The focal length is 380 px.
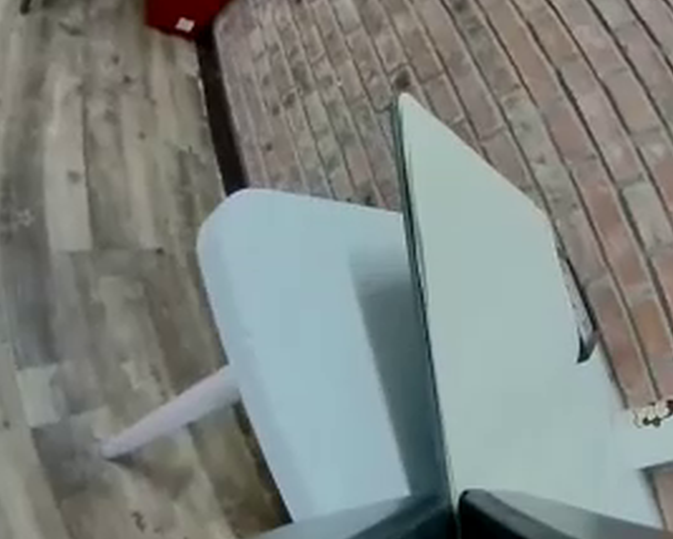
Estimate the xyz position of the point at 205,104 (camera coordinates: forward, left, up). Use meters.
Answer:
(1.215, 0.431, 0.520)

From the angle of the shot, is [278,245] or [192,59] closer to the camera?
[278,245]

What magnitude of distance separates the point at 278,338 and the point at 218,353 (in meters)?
0.85

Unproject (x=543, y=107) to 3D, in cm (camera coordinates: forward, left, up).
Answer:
(57.1, -34.0, 29.5)

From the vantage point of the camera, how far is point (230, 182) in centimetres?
113.5

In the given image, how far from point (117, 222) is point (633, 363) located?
110.7 centimetres

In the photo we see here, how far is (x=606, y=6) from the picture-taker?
48.5 cm

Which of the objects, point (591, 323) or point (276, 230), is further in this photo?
point (591, 323)

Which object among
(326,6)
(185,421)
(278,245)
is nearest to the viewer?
(278,245)

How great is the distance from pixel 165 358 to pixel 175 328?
74 millimetres

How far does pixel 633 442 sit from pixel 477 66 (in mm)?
693

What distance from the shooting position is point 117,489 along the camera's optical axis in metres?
0.65

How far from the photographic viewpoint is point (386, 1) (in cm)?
78.3

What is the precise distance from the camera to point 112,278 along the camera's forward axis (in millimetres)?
838

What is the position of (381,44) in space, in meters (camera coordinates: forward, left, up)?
(0.792, -0.077, 0.500)

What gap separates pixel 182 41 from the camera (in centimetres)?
126.4

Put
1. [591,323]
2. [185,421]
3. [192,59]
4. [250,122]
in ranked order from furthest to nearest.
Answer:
[192,59] → [250,122] → [591,323] → [185,421]

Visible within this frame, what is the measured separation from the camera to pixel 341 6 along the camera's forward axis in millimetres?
870

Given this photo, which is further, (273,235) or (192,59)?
(192,59)

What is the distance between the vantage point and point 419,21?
2.393ft

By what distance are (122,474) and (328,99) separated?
0.90 meters

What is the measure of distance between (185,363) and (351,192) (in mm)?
527

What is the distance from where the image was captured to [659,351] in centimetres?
44.9
